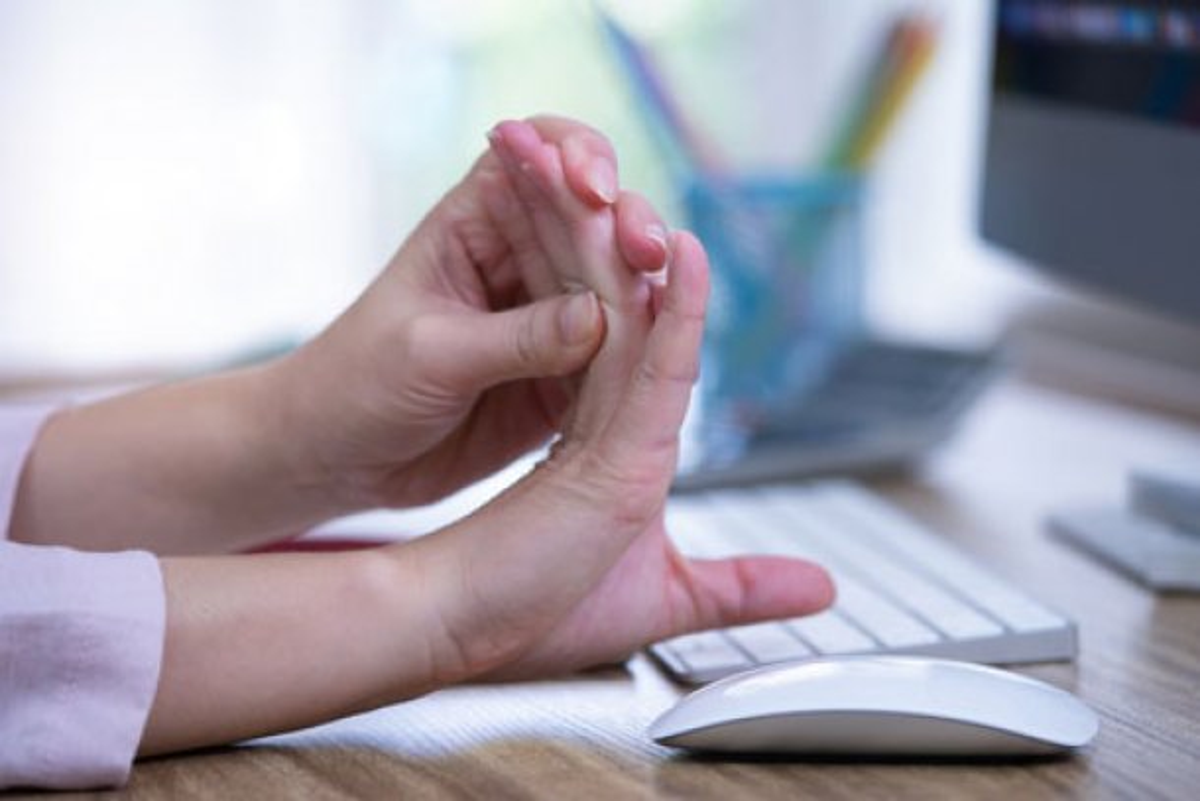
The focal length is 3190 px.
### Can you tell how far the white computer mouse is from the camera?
77.3 cm

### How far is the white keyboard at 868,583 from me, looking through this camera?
93.9 cm

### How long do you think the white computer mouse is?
10.9 cm

